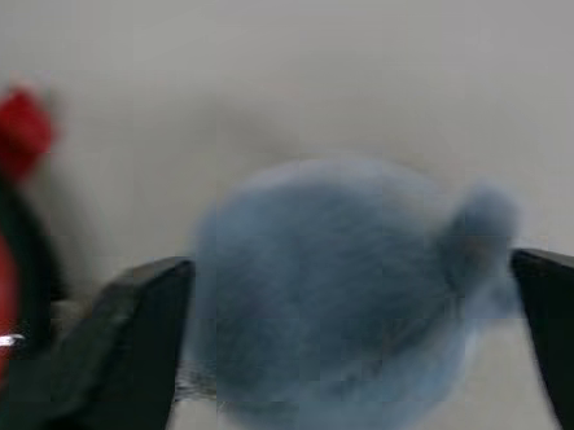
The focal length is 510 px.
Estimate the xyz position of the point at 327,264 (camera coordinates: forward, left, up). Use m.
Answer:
(0.104, -0.008, -0.010)

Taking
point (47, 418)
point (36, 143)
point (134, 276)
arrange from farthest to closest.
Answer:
point (36, 143)
point (134, 276)
point (47, 418)

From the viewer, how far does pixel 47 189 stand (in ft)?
0.58

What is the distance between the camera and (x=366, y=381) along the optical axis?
3.99 inches

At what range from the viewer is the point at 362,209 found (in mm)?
109

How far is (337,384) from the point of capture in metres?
0.10

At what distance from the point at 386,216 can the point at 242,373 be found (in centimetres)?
4.4

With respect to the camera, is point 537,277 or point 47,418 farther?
point 537,277

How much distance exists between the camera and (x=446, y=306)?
0.340 ft

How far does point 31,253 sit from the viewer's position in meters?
0.16

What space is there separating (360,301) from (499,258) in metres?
0.04

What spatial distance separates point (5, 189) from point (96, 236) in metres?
0.03

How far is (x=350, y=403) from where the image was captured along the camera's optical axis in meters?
0.10

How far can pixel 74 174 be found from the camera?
0.595 ft

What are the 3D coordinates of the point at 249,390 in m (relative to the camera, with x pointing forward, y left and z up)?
(0.104, 0.008, -0.036)

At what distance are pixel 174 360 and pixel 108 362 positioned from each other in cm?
2.9

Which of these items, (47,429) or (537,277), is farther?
(537,277)

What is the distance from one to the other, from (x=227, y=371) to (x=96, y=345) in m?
0.04

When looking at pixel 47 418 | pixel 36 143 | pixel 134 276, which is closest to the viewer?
pixel 47 418

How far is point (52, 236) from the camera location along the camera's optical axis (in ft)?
0.57

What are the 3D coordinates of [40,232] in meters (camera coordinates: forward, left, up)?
(0.165, 0.080, -0.006)

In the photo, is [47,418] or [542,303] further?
[542,303]
